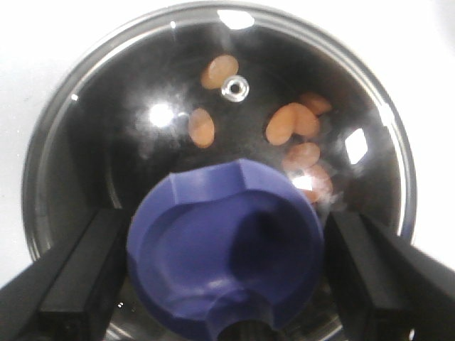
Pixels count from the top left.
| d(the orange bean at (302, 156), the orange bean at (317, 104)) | 36 mm |
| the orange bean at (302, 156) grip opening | 17 mm |
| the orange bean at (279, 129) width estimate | 17 mm |
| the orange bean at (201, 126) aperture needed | 17 mm |
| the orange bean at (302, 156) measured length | 27 mm |
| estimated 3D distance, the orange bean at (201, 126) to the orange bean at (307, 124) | 71 mm |
